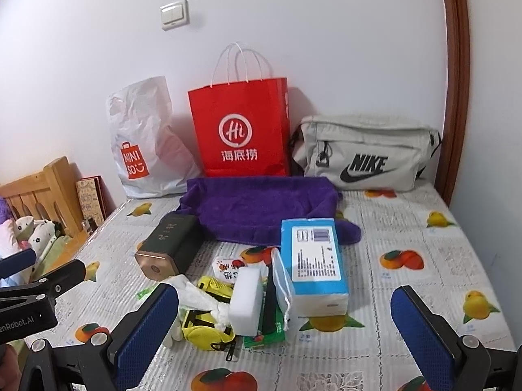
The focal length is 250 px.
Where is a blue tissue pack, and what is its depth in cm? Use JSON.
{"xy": [314, 263], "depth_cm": 34.0}
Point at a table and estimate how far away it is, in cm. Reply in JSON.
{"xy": [463, 263], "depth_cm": 37.5}
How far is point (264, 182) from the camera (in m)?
0.62
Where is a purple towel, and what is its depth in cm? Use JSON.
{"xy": [255, 203], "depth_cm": 58.3}
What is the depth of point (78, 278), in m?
0.14
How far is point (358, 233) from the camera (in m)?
0.46
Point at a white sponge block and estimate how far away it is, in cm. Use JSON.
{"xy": [246, 300], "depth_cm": 28.3}
